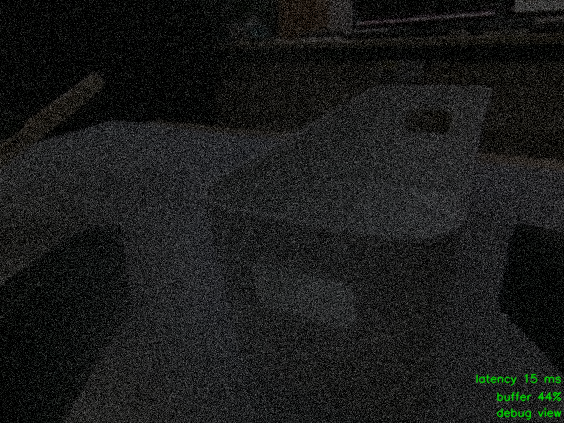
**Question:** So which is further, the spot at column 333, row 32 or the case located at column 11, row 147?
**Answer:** the spot at column 333, row 32

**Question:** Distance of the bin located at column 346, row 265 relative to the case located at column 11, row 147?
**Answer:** 0.28 meters

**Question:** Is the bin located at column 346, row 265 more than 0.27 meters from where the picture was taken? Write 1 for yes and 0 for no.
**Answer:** 0

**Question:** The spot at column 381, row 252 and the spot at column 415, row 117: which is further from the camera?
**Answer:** the spot at column 415, row 117

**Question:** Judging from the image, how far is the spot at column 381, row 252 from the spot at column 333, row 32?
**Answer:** 2.17 meters

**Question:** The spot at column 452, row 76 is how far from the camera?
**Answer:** 1.37 meters

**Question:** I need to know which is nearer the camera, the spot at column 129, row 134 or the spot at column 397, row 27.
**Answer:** the spot at column 129, row 134

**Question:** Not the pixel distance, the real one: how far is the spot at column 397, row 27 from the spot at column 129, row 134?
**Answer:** 1.50 meters

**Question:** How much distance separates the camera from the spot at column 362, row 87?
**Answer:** 1.52 meters

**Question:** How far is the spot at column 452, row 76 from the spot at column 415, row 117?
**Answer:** 0.19 meters

